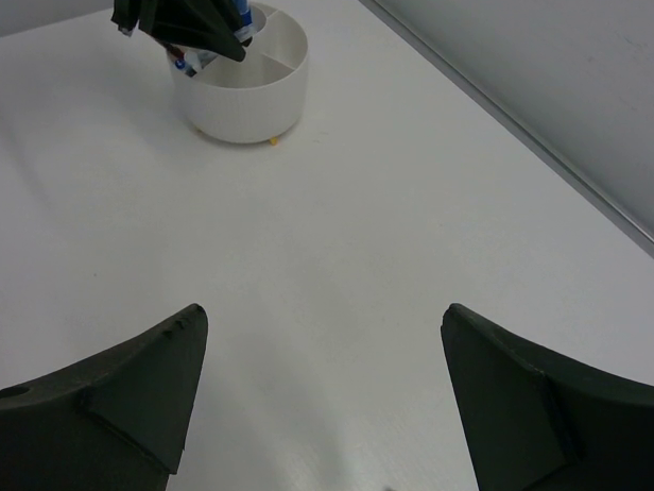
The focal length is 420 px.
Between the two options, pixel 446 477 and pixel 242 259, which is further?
pixel 242 259

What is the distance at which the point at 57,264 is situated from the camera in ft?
1.290

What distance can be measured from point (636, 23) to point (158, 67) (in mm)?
552

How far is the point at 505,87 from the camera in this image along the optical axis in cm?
58.1

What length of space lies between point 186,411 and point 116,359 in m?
0.040

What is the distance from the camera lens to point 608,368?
397mm

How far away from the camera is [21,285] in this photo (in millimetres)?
380

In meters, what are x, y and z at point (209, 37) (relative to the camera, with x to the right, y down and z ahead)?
(-0.099, -0.176, 0.354)

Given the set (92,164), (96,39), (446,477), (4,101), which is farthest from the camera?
(96,39)

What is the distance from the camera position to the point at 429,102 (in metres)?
0.558

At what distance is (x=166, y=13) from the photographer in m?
0.335

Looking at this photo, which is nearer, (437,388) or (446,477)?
(446,477)

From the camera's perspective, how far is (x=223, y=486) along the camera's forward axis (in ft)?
1.040

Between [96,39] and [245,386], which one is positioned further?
[96,39]

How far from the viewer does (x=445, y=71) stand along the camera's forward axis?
617 mm

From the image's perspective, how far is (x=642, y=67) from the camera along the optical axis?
1.454 ft

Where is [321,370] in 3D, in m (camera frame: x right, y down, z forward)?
(-0.005, 0.111, 0.369)

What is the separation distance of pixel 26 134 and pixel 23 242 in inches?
5.71

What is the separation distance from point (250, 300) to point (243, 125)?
7.32 inches

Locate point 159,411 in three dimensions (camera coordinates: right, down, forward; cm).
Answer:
(-4.3, 4.3, 10.7)

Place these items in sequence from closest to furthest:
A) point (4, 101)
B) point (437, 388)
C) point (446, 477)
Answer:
point (446, 477)
point (437, 388)
point (4, 101)

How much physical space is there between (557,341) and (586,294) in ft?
0.228

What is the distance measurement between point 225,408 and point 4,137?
0.391 metres
